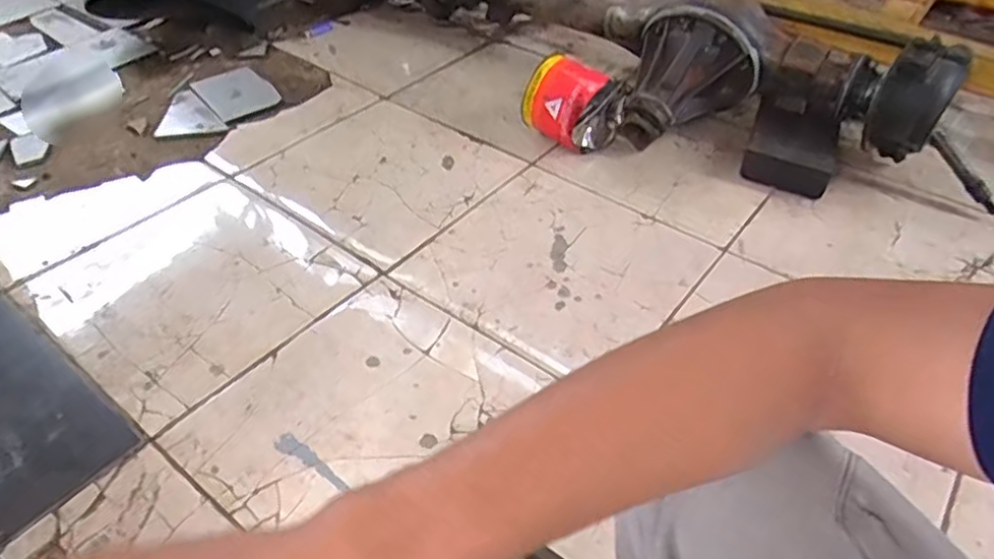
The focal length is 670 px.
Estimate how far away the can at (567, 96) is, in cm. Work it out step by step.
Edge pixels: (529, 80), (619, 125)
Real span ≈ 20.0 cm
Apparent span = √((619 − 529)² + (125 − 80)²) = 101 px
Depth = focal length × real span ÷ apparent span = 670 × 20.0 ÷ 101 = 132.7 cm
